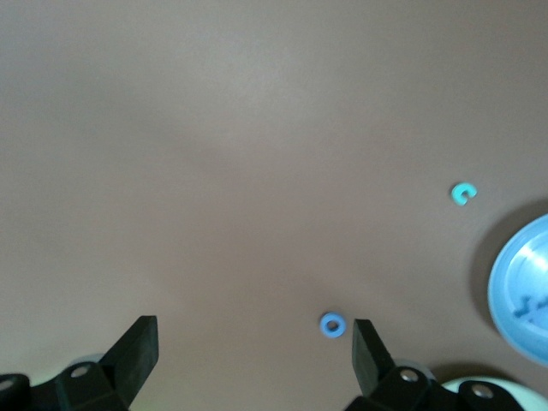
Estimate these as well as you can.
What's the as-the-crow-flies distance from the spot at pixel (336, 84) to the spot at pixel (226, 21) (mm)? Reply in plain English.
~164 millimetres
What's the as-the-crow-flies distance from the spot at pixel (485, 292) to the spot at pixel (224, 110) (mm)? Reply in plain English.
~411 millimetres
What's the as-the-crow-flies distance from the spot at pixel (233, 24) to the spot at pixel (509, 132) (mm)? Reply in plain English.
~363 millimetres
So how far away from us is the spot at pixel (509, 132) in this picture (mm)? Reply in plain English.
It's about 387 millimetres away.
From the camera, how far is the spot at pixel (224, 110) (mm)? Reply in plain English.
Roughly 441 millimetres.
Could you estimate how far the spot at pixel (226, 21) is from the camera (mm)? Reply in plain English.
Approximately 423 millimetres.
